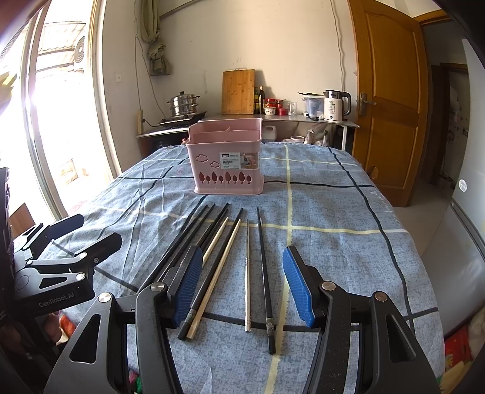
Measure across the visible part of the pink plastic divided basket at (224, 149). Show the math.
Physical span ≈ 13.9 cm
Opposite edges: (189, 158), (260, 156)
Apparent span = sqrt((260 - 189)^2 + (158 - 156)^2) = 71 px
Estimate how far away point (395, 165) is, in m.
1.21
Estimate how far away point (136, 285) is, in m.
0.20
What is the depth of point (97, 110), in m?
1.02
